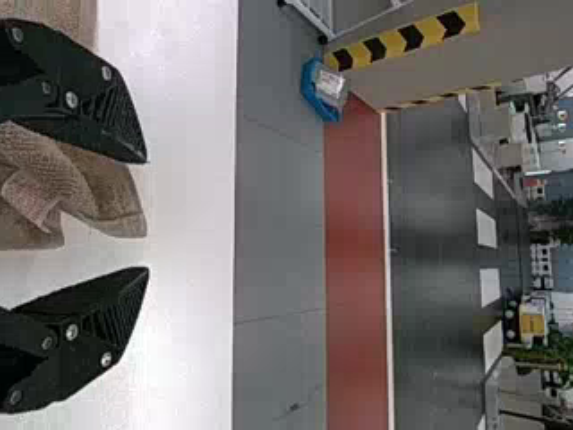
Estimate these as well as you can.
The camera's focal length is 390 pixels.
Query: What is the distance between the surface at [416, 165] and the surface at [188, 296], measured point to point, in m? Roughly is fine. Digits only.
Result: 3.5
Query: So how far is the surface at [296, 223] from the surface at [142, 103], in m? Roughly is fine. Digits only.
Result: 1.6
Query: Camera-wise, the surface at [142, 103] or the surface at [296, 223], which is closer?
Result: surface at [142, 103]
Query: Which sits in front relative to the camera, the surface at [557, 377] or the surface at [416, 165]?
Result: surface at [416, 165]
